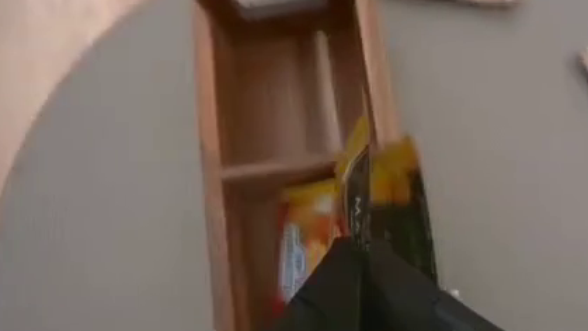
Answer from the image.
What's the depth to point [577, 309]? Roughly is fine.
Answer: Roughly 0.19 m
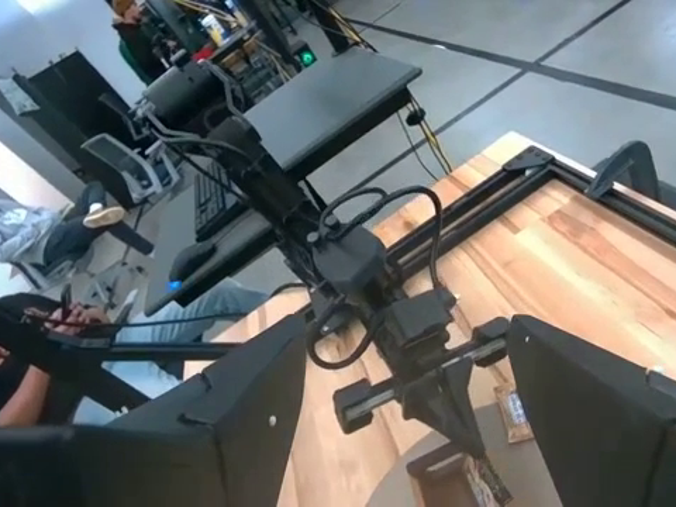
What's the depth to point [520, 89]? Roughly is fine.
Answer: Roughly 2.60 m
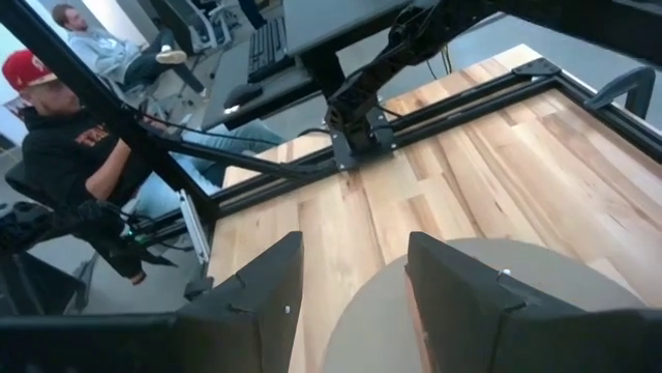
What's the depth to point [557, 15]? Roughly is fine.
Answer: Roughly 0.25 m
